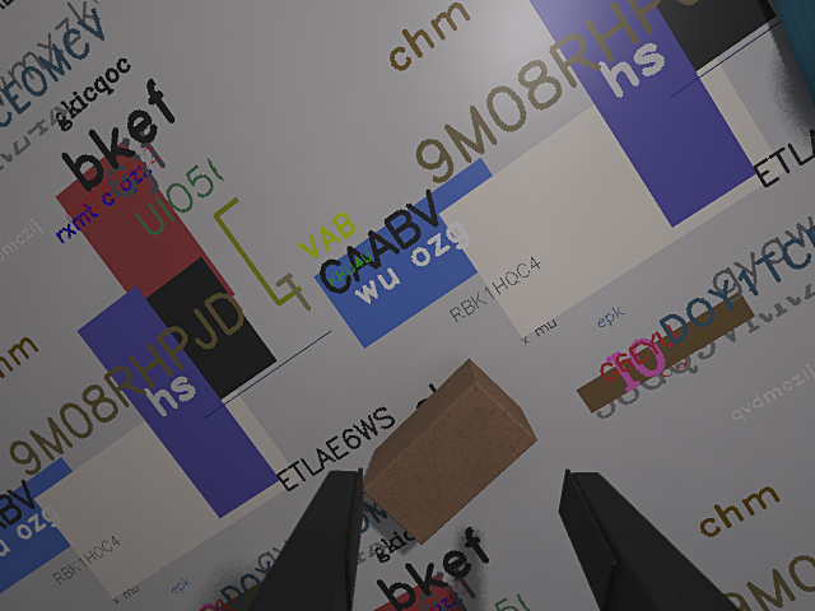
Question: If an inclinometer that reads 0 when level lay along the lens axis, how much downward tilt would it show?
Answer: 81 deg.

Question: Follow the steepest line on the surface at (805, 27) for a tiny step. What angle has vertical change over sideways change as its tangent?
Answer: 90 deg.

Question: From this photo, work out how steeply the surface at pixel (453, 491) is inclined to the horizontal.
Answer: 0 deg.

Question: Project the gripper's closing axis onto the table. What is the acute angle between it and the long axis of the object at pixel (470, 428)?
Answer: 47 deg.

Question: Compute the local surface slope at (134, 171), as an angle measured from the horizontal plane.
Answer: 0 deg.

